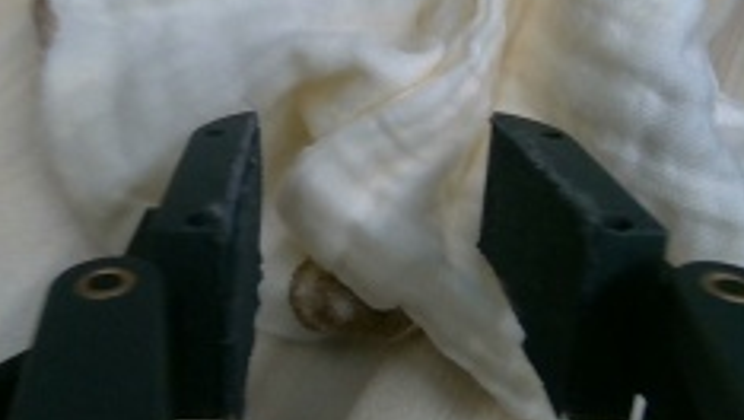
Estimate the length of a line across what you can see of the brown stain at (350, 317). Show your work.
Actual size ≈ 2.1 cm
Endpoints: (291, 284), (389, 339)
Apparent size = √((389 − 291)² + (339 − 284)²) = 112 px
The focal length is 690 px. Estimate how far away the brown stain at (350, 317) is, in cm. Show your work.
Distance from the camera = focal length × actual size / apparent size = 690 × 2.1 / 112 = 12.9 cm
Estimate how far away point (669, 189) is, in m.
0.093
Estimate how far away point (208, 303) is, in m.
0.071
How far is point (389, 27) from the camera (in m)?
0.123
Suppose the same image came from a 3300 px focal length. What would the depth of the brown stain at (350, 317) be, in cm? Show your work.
Distance from the camera = focal length × actual size / apparent size = 3300 × 2.1 / 112 = 61.9 cm
